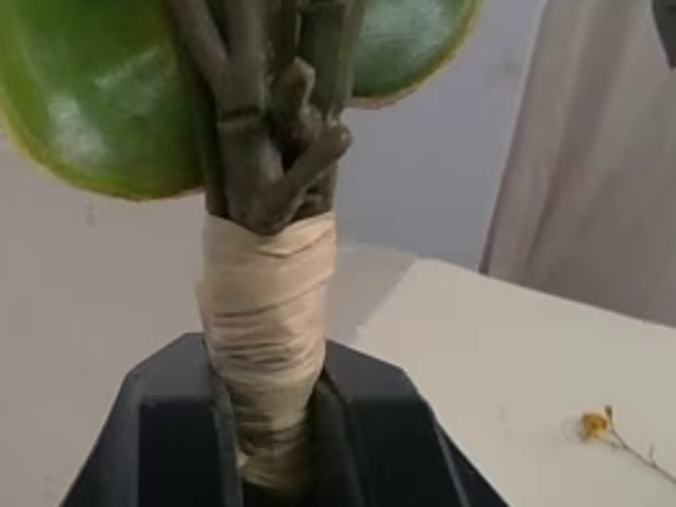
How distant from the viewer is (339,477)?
76 millimetres

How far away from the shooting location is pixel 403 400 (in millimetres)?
83

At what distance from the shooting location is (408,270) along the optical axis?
0.738 metres

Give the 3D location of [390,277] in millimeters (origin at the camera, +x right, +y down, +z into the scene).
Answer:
(35, 18, 723)

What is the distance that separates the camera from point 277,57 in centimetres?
8.1

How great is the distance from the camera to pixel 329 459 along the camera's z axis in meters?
0.079

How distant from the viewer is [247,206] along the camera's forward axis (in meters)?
0.080

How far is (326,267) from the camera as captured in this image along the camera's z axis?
85mm

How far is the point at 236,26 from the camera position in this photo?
78 millimetres

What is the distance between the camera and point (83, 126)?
0.080 m

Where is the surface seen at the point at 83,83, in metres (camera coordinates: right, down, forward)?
(-0.020, -0.014, 0.080)
